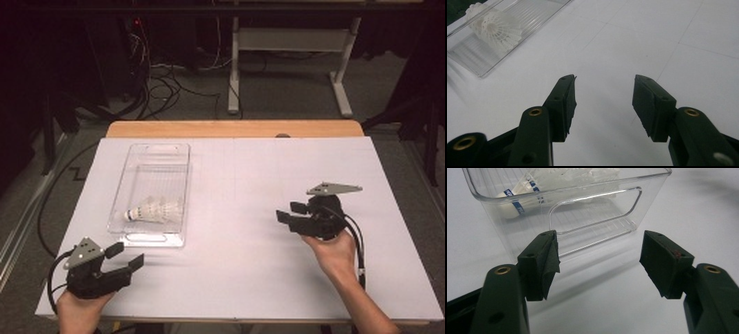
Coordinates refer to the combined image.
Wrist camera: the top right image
Along the camera's viewing axis, the bin at (529, 13) is 333 millimetres out.
From the bin at (529, 13) to the surface at (529, 95) it is 218 millimetres.
Between the surface at (533, 30) and the surface at (686, 98), the lens is nearest to the surface at (686, 98).
The surface at (507, 39) sits 289 millimetres from the camera.
Comparing the surface at (600, 130) with the surface at (529, 95), the object at greater depth is the surface at (529, 95).
The estimated distance from the surface at (533, 30) to the surface at (600, 130) is 238 millimetres.
The surface at (520, 66) has a depth from the camera of 246 millimetres.
